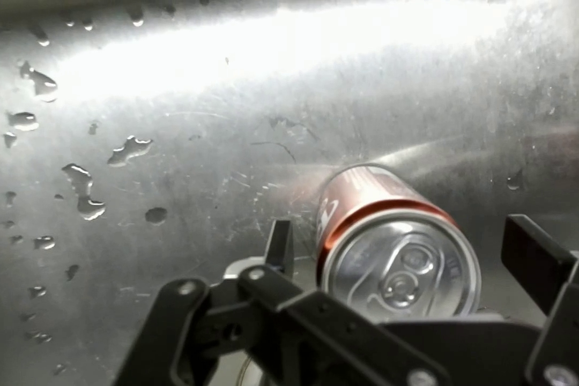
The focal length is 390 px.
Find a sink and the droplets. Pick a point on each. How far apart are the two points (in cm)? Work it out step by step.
Sink: pixel (299, 48), depth ≈ 20.6 cm
Droplets: pixel (26, 122), depth ≈ 20.4 cm
Gap in the image plane ≈ 14.7 cm
Depth gap = 20.6 − 20.4 = 0.2 cm
Straight-line distance = √(gap in the image plane² + depth gap²) = √(14.7² + 0.2²) = 14.7 cm
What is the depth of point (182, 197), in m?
0.215
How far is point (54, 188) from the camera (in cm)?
21.0
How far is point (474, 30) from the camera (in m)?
0.207
